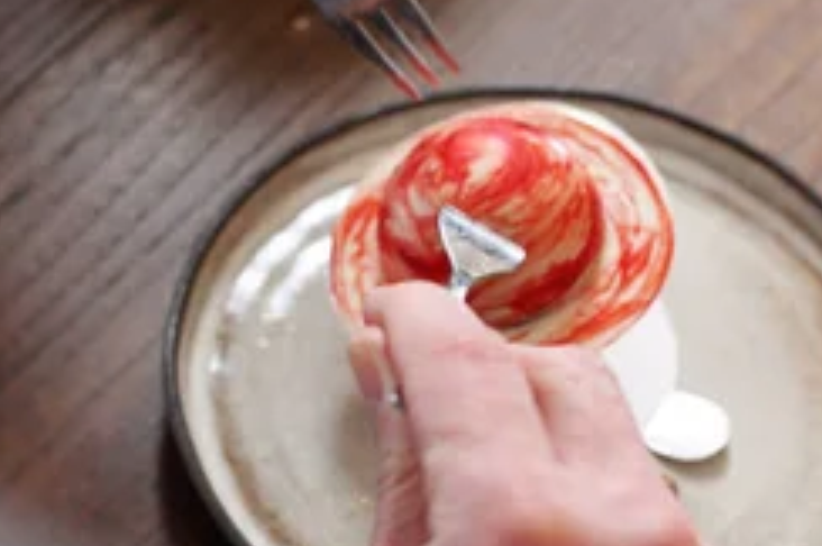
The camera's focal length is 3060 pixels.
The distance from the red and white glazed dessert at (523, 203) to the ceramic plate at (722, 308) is 7.5 cm.
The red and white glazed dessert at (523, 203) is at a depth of 80.1 cm.
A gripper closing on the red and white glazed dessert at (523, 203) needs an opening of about 8.6 cm.
